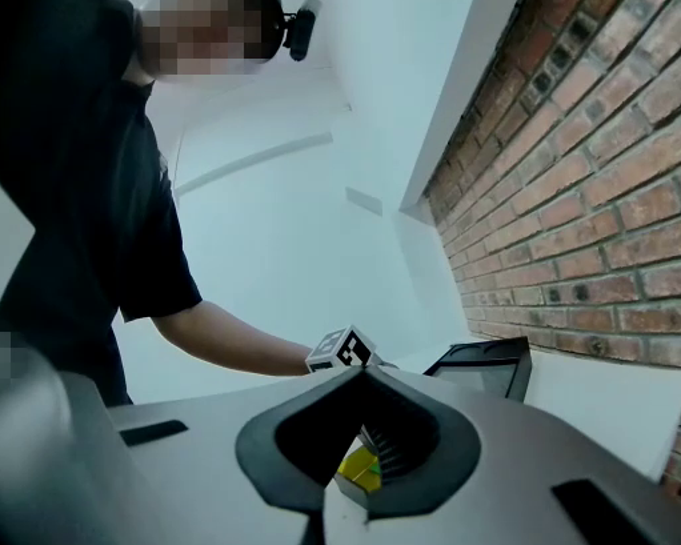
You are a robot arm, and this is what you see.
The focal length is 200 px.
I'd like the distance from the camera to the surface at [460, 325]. approximately 81.5 cm
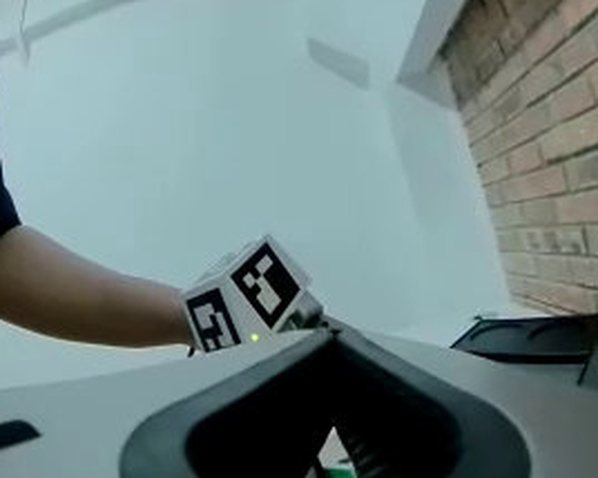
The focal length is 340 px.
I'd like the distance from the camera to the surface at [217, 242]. approximately 109.4 cm
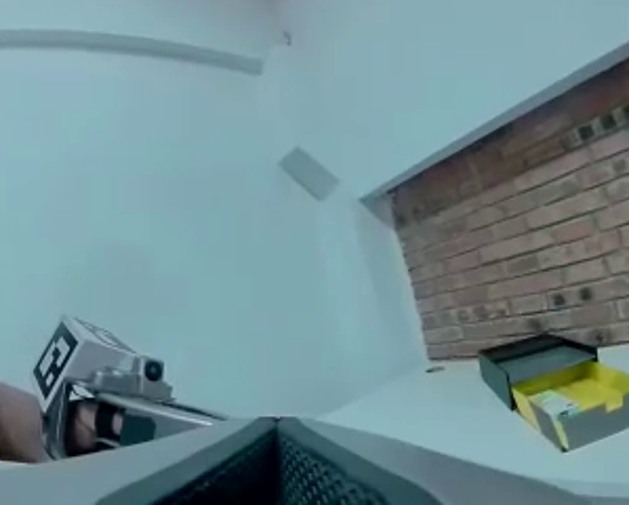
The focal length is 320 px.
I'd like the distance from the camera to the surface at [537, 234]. approximately 84.9 cm
